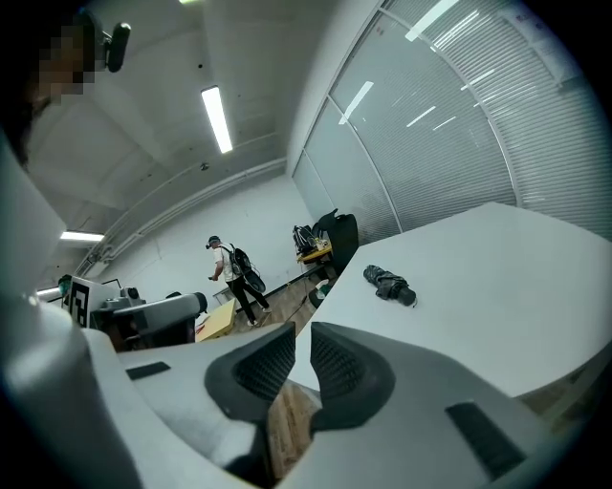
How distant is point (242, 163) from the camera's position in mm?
2917

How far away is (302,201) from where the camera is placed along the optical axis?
3.339 metres

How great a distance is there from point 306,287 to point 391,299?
7.840 ft

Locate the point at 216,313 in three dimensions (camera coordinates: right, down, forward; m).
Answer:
(-0.821, 0.591, 1.132)

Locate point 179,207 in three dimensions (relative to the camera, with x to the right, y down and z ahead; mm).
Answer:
(-2585, -842, 2322)

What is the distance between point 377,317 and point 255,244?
308.2cm

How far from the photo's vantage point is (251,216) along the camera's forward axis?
3.113m

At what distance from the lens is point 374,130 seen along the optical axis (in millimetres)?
1030

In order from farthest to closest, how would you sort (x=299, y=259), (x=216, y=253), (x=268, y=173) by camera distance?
1. (x=268, y=173)
2. (x=216, y=253)
3. (x=299, y=259)

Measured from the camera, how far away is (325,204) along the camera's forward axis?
248.6cm

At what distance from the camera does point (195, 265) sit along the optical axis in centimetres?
275.7

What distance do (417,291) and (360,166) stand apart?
1503 millimetres

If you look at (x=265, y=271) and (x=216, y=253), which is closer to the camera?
(x=216, y=253)

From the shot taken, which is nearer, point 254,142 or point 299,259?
point 299,259

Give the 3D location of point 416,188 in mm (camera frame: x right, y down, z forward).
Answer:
(925, -511, 998)

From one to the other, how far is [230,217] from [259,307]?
2.066 m

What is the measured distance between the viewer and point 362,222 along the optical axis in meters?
1.850

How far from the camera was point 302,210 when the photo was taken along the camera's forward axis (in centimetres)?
334.2

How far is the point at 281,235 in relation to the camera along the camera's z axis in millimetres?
3243

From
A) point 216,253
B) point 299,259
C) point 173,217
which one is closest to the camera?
point 299,259

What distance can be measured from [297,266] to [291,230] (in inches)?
33.62

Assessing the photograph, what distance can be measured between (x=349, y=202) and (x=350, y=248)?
99.1cm

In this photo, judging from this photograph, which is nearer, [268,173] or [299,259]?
[299,259]
